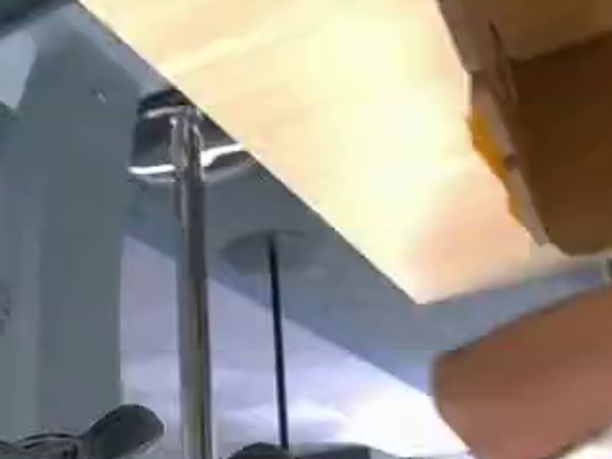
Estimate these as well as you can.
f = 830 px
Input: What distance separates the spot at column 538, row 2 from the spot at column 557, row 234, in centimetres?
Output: 6.3 cm.
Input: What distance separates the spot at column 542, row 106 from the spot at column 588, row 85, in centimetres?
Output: 1.3 cm.
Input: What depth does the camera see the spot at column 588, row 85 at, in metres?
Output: 0.236 m.
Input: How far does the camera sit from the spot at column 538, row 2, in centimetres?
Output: 23.3 cm.
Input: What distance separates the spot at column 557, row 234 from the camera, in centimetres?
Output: 22.6 cm.
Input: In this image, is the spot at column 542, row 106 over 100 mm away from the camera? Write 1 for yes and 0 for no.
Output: 1
